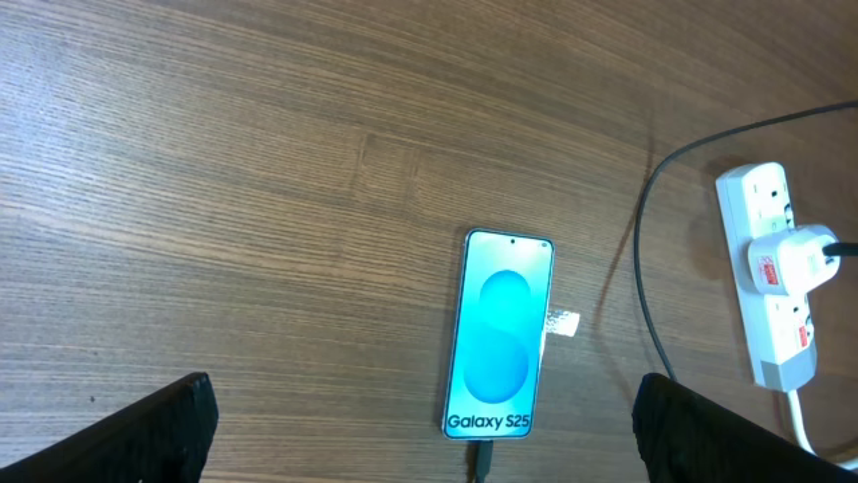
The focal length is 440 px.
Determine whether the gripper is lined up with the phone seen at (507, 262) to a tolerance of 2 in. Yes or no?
no
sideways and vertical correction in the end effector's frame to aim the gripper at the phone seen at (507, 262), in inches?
right: 2.2 in, then down: 3.0 in
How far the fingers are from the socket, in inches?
15.6 in
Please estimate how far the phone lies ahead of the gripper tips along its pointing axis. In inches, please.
7.9 in
